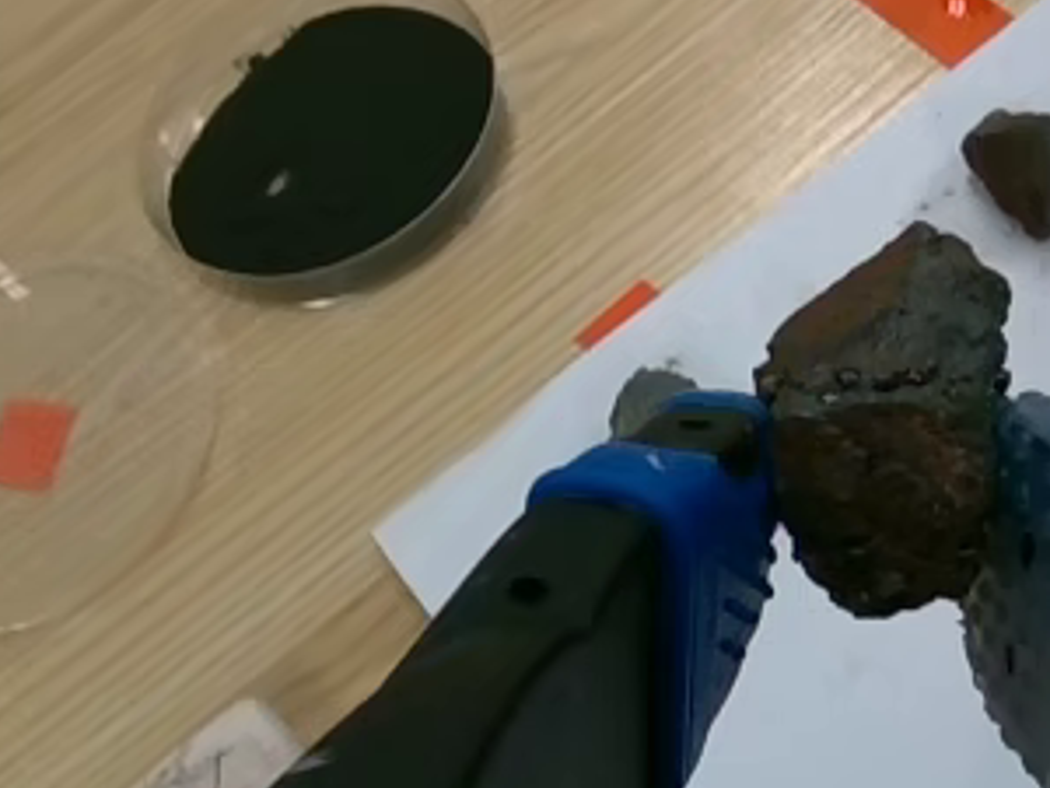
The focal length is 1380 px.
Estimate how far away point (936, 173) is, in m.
0.285
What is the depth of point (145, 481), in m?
0.288
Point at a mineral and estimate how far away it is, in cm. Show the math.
Location: (887, 404)
Edges: (882, 253), (882, 614)
Size in pixels = 614 − 253 = 361 px
Physical size ≈ 3.5 cm
Distance = focal length × physical size ÷ size in pixels = 1380 × 3.5 ÷ 361 = 13.4 cm
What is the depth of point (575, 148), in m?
0.305
